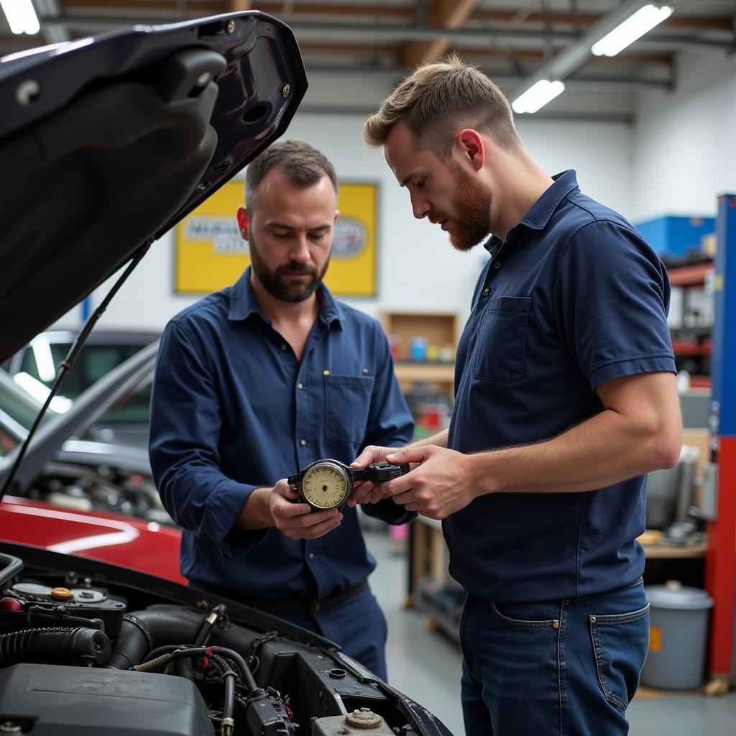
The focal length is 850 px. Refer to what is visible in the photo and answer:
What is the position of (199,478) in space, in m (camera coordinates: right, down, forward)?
(-0.34, 0.22, 1.73)

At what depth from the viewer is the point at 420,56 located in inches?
367

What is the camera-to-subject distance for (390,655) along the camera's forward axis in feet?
15.4

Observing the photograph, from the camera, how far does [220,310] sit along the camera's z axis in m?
1.97

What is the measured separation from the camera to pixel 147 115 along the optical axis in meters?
1.07

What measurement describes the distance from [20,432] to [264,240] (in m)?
2.25

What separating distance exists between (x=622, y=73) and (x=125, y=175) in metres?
10.1

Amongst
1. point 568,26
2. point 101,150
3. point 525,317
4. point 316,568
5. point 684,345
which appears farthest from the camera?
point 568,26

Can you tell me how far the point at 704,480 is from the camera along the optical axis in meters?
4.26

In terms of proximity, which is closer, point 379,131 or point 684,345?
point 379,131

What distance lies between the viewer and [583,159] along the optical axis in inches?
417

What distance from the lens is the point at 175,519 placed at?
178 cm

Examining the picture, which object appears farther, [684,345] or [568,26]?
[568,26]

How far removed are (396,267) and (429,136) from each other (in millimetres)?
8716

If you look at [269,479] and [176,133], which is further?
[269,479]

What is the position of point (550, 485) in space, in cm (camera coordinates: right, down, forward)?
(29, 19, 136)

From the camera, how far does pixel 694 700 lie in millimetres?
4125

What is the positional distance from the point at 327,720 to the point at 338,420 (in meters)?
0.86

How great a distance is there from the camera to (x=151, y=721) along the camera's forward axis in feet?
3.39

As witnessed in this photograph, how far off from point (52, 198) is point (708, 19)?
29.3 feet

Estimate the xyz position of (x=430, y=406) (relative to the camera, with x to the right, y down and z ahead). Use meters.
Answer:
(0.61, 0.38, 8.37)

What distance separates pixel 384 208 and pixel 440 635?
619cm

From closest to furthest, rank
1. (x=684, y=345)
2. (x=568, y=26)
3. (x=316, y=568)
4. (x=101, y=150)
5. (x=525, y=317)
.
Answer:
(x=101, y=150)
(x=525, y=317)
(x=316, y=568)
(x=684, y=345)
(x=568, y=26)
